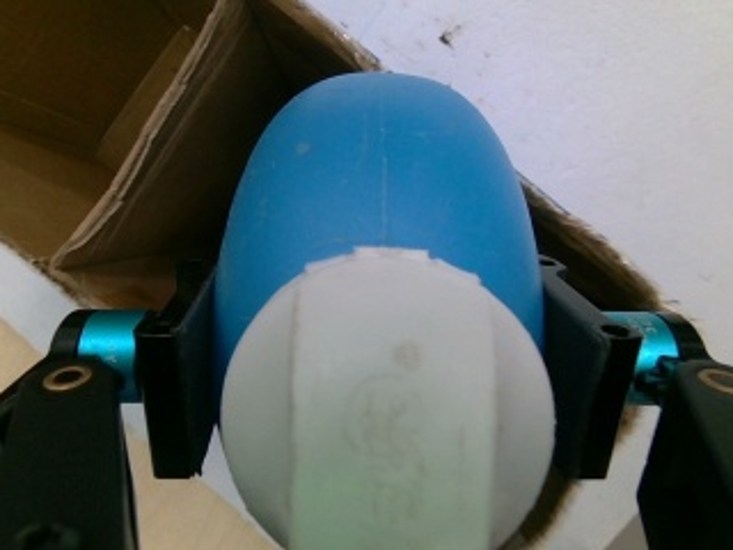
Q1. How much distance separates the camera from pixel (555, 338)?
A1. 9.3 centimetres.

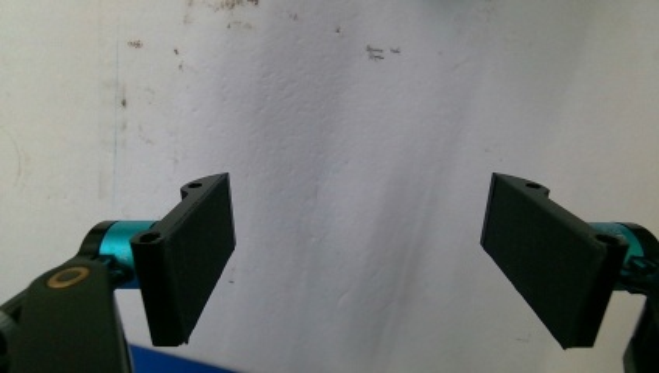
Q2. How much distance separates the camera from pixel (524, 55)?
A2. 15.3 centimetres.

